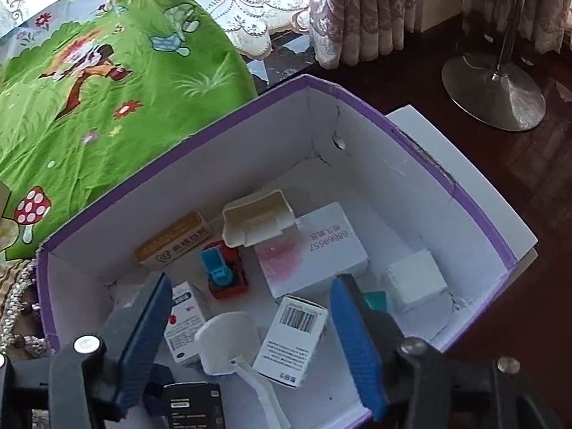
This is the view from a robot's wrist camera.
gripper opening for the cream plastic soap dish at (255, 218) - 0.065 m
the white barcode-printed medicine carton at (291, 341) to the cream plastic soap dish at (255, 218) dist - 0.116 m
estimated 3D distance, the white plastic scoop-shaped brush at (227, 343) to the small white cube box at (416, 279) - 0.165 m
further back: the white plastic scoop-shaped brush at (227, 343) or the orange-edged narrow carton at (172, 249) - the orange-edged narrow carton
